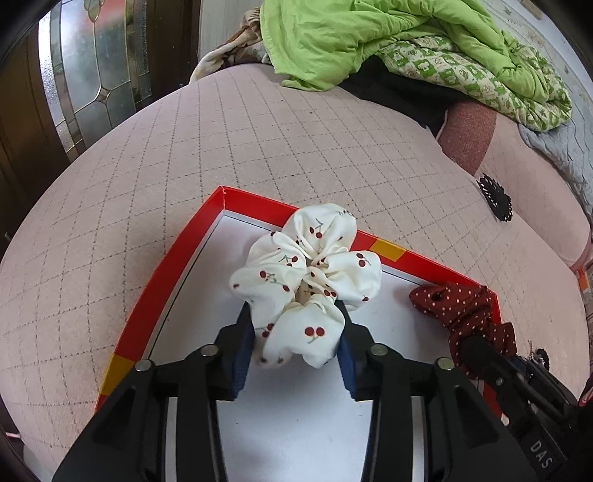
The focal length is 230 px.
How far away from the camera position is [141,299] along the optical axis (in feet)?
0.320

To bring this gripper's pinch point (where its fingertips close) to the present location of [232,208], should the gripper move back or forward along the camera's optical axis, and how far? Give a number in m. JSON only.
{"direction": "forward", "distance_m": 0.031}

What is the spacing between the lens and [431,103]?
370 millimetres

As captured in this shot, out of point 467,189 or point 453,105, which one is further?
point 453,105

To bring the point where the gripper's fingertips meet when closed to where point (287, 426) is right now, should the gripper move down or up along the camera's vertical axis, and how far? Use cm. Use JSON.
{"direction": "down", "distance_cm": 6.3}

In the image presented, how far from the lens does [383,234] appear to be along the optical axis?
0.201 meters

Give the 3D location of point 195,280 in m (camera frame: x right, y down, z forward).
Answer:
(-0.065, 0.021, 0.138)

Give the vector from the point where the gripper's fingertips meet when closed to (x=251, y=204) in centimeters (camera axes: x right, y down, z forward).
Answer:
(-3.0, -6.6, 2.5)

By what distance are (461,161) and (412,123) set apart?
14.6cm

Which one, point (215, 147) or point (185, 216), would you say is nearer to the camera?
point (185, 216)

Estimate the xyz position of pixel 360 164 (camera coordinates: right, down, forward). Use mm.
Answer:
(81, -102, 258)

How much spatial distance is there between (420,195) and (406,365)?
0.249 meters

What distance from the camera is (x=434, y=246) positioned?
209 millimetres

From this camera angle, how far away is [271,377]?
112 millimetres

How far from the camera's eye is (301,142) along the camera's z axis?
260mm

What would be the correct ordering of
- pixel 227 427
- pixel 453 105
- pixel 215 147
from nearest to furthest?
1. pixel 227 427
2. pixel 215 147
3. pixel 453 105

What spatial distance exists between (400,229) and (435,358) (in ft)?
0.417

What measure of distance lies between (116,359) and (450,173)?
19.10 inches

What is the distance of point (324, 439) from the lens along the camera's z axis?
3.72 inches

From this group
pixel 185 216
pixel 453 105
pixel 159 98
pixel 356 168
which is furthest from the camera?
pixel 159 98

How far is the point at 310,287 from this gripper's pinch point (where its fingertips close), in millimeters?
30

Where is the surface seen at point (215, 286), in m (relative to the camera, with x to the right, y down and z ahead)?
(-0.050, 0.024, 0.138)

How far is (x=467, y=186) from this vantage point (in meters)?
0.323

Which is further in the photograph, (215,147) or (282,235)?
(215,147)

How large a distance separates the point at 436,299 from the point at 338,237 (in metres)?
0.091

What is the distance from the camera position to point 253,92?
320 millimetres

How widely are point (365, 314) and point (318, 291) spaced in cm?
6.0
